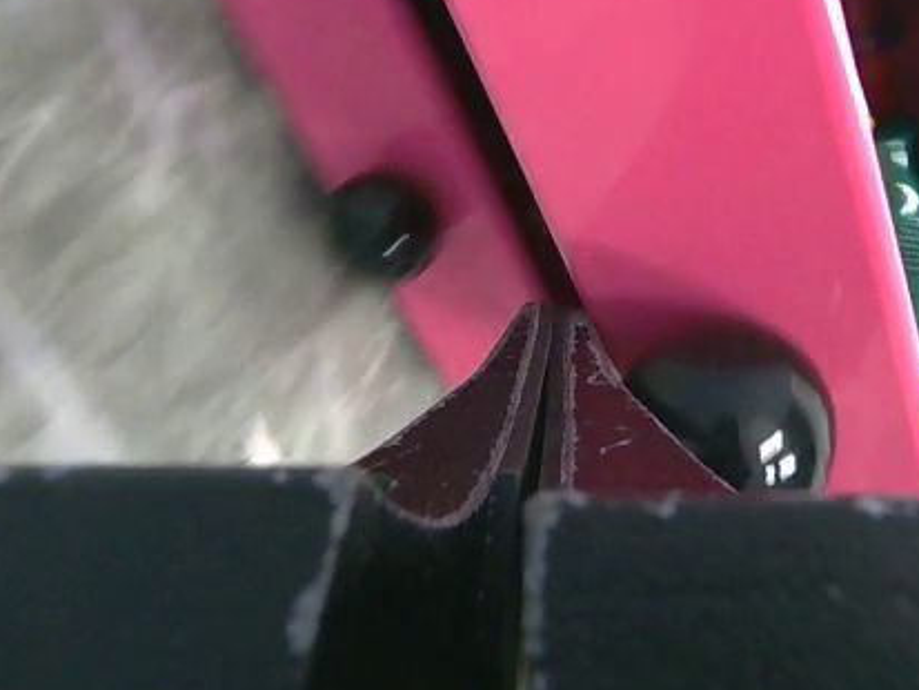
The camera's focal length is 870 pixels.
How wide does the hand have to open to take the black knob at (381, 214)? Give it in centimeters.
2.5 cm or so.

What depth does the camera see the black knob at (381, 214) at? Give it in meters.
Depth: 0.213 m.

